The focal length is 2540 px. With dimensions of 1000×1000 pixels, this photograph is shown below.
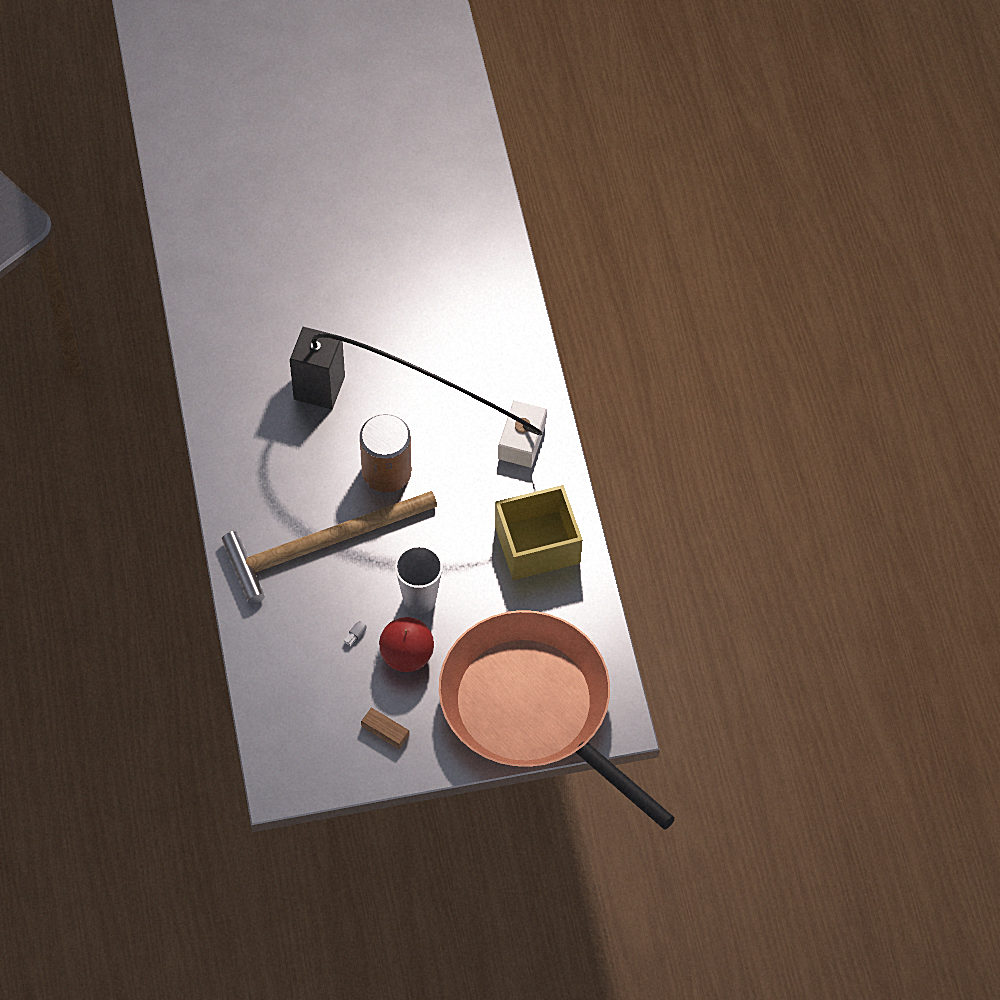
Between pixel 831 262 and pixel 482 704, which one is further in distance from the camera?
pixel 831 262

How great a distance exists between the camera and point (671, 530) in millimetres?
4583

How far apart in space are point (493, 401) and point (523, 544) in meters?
0.249

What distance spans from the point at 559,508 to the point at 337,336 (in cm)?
41.6

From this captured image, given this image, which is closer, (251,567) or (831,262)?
(251,567)

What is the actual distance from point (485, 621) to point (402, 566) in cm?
14.1

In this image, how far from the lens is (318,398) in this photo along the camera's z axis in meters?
3.788

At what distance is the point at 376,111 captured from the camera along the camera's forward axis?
4.080 m

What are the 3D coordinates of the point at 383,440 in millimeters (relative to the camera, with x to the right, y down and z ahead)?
(-168, -86, 3655)

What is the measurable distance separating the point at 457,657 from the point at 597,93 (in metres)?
1.827

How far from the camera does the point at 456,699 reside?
357.0cm

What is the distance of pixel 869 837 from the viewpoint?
4.302m

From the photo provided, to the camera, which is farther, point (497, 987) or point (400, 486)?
point (497, 987)

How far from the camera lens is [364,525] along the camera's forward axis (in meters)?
3.686

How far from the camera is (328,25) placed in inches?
163.93

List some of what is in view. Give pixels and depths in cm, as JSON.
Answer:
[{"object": "hammer", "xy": [314, 542], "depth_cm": 367.0}, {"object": "plug", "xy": [355, 633], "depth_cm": 361.3}]

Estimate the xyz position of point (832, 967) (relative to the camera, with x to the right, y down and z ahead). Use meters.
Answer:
(0.549, 0.772, 4.189)

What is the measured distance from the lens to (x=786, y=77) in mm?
5090
